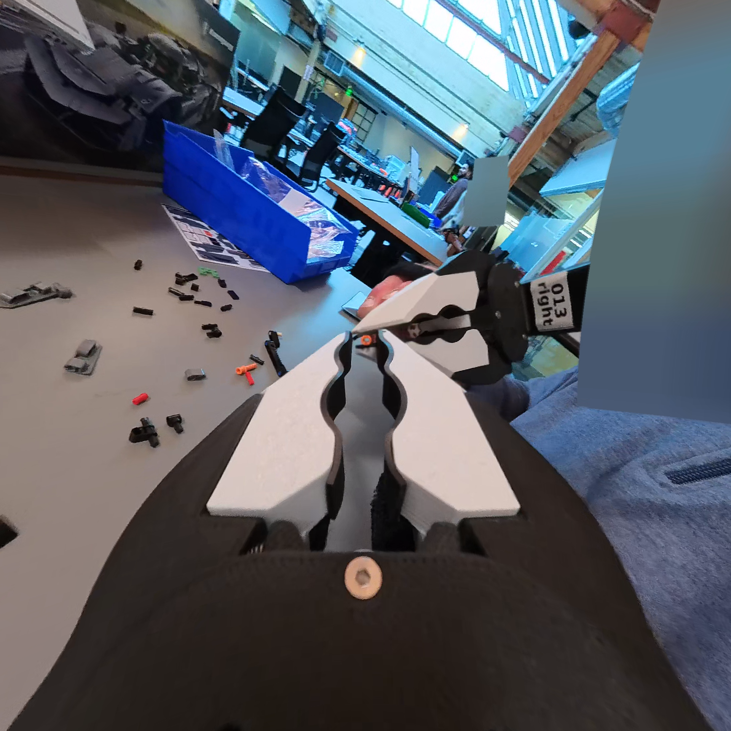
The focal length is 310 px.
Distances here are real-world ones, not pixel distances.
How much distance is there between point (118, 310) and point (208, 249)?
0.675ft

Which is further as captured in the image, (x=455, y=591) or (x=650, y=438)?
(x=650, y=438)

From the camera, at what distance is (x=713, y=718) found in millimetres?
112

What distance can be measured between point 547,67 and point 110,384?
630.9 centimetres

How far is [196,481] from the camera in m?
0.068

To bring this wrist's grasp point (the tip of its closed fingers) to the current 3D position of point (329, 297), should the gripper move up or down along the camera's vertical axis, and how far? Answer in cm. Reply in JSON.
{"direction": "up", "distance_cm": 10.8}

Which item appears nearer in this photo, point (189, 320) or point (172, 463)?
point (172, 463)

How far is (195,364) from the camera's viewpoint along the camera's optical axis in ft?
0.943

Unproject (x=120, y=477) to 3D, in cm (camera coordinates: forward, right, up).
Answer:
(19.2, -15.3, -7.0)

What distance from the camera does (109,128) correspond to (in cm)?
44.4

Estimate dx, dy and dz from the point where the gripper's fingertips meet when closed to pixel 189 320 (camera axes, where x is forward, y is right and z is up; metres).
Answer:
(0.174, -0.187, 0.032)

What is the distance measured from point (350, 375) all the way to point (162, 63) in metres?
0.544

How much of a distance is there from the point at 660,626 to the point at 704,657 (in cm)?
1.4

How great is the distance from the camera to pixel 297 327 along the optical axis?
1.407 ft

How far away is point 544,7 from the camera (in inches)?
140.09

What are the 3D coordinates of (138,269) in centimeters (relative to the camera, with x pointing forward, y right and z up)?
(34.0, -25.2, 10.6)

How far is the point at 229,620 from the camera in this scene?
45 mm

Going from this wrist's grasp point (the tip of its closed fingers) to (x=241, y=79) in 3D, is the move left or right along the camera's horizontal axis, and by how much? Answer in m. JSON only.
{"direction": "left", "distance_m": 1.845}

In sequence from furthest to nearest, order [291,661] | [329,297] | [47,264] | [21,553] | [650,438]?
[329,297], [47,264], [650,438], [21,553], [291,661]

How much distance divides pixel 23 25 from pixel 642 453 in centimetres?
67.3

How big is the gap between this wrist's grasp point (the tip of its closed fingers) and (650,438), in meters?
0.195

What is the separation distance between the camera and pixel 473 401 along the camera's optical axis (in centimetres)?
9.1

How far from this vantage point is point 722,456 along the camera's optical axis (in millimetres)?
160

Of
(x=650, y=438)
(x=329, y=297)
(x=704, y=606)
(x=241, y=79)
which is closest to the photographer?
(x=704, y=606)

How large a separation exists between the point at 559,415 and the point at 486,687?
286 mm

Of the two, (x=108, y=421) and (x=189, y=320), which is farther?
(x=189, y=320)

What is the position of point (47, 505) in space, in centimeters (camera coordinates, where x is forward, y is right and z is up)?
(16.5, -17.1, -7.5)
